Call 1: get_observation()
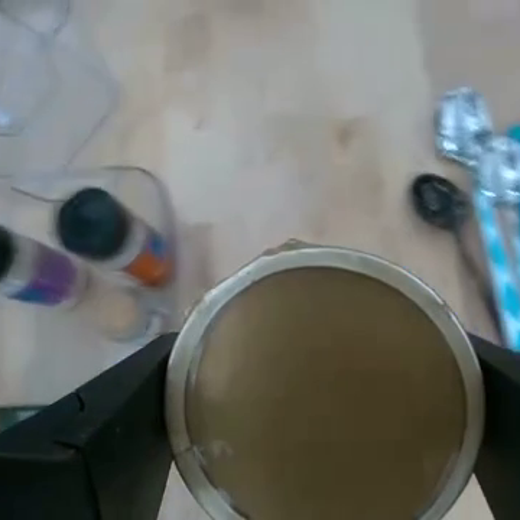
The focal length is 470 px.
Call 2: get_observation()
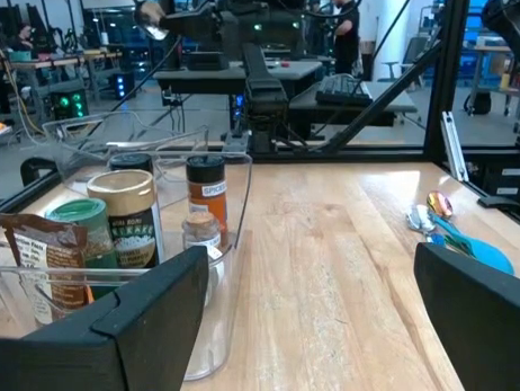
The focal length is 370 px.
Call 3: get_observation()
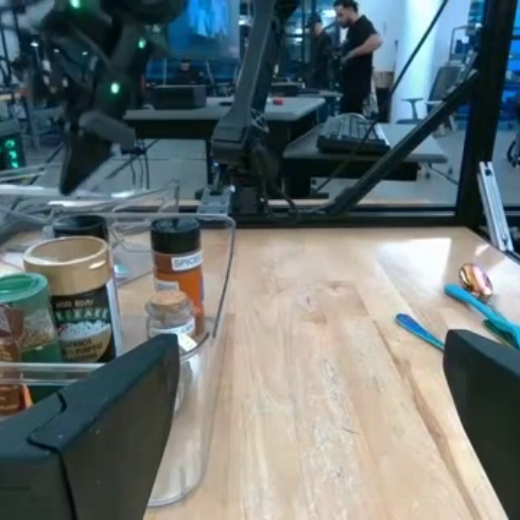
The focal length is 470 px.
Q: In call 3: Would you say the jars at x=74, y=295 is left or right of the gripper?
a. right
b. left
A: b. left
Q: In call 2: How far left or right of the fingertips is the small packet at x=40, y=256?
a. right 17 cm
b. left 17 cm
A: b. left 17 cm
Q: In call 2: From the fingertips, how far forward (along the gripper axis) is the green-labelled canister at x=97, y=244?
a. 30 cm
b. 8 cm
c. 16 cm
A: c. 16 cm
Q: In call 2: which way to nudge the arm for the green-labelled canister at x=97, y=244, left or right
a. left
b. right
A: a. left
